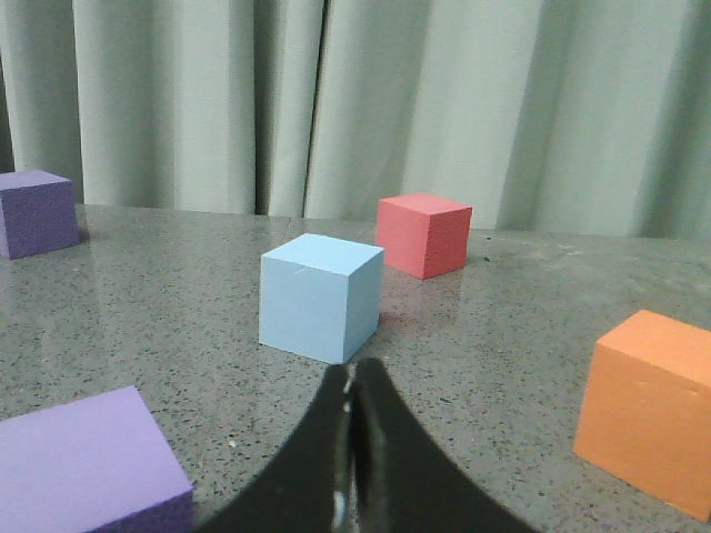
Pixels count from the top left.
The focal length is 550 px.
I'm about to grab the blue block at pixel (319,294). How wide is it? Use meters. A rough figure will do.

Approx. 0.08 meters.

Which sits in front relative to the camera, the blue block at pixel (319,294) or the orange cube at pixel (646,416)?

The orange cube.

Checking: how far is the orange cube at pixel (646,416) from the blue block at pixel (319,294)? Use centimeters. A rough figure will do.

Approx. 18 centimeters.

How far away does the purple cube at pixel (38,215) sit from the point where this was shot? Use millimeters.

Approx. 469 millimeters.

